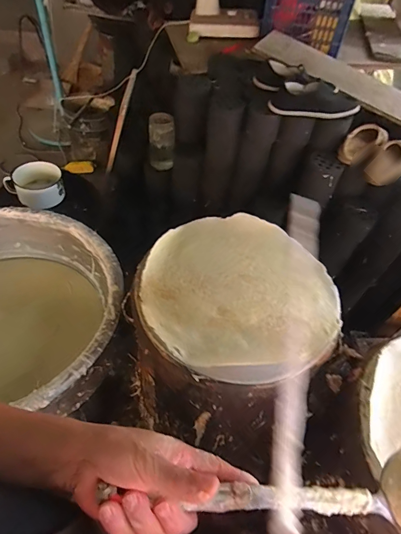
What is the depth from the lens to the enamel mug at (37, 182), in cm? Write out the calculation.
Edge pixels: (3, 185), (63, 185)
Physical span across the line of sight ~ 19.3 cm
Span in the image = 63 - 3 = 60 px
Focal length ~ 360 px
Distance from the camera = focal length * physical span / span in the image = 360 * 19.3 / 60 = 115.8 cm
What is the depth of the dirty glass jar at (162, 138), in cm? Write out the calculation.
Edge pixels: (161, 112), (161, 171)
Physical span across the line of sight ~ 19.4 cm
Span in the image = 171 - 112 = 59 px
Distance from the camera = focal length * physical span / span in the image = 360 * 19.4 / 59 = 118.4 cm
